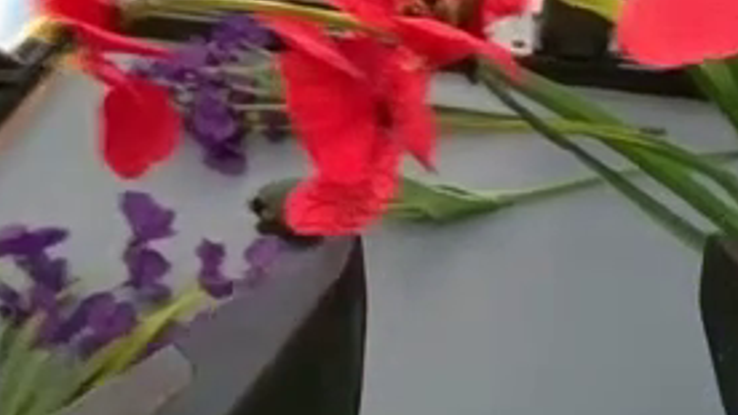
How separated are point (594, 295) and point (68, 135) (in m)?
0.327

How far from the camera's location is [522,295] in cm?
45.0

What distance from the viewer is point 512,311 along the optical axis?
441 mm

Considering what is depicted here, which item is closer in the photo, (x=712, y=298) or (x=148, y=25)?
(x=712, y=298)

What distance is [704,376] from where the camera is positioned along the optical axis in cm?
41.1

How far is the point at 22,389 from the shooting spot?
0.361 meters

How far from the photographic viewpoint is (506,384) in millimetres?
403

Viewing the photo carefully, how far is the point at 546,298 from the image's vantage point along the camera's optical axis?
1.473 feet

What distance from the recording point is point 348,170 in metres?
0.102

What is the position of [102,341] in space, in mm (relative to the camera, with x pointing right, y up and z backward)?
(-111, -55, -385)

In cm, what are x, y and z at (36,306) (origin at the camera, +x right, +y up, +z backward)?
(-14.2, -4.2, -39.4)

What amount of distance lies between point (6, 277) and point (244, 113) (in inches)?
6.49

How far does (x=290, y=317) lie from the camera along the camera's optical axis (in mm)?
82

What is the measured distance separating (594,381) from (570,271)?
7.7cm

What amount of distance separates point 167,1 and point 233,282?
1.067 ft

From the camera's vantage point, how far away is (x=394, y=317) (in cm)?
43.5

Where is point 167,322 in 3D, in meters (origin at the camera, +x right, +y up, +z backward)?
(-0.088, -0.050, -0.402)

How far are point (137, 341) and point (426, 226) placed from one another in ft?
0.562

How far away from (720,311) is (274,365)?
0.178 feet
